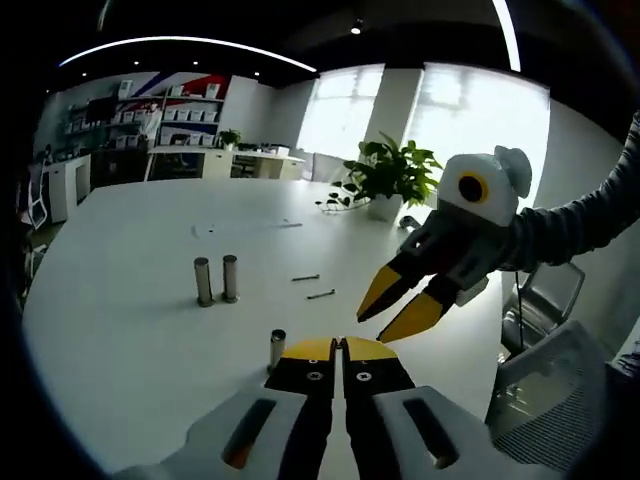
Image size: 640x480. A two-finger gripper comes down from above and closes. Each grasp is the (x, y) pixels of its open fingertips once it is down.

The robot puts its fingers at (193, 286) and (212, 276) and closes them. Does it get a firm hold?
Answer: Yes

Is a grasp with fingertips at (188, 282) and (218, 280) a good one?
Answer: Yes

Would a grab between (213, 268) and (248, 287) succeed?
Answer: Yes

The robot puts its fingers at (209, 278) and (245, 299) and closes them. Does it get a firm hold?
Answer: No

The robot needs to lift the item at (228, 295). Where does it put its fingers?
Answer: [[215, 278], [245, 278]]

